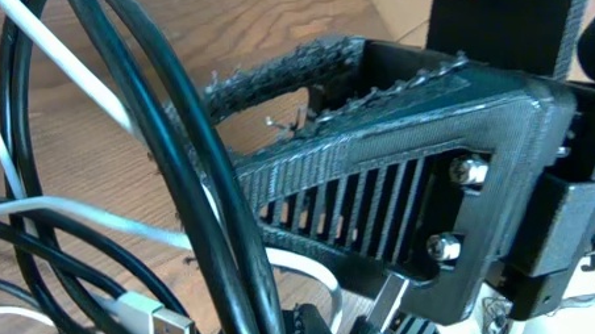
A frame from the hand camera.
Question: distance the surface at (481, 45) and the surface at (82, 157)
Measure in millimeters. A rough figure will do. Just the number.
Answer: 337

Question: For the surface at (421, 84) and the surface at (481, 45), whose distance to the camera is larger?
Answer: surface at (481, 45)

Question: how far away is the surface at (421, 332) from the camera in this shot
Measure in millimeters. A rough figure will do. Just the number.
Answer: 544

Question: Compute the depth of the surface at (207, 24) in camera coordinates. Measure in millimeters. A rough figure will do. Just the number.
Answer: 521

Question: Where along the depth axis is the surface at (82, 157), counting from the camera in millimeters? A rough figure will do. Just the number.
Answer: 366

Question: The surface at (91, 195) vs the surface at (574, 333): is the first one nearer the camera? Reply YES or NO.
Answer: YES

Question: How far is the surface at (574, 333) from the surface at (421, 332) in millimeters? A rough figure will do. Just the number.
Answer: 2373

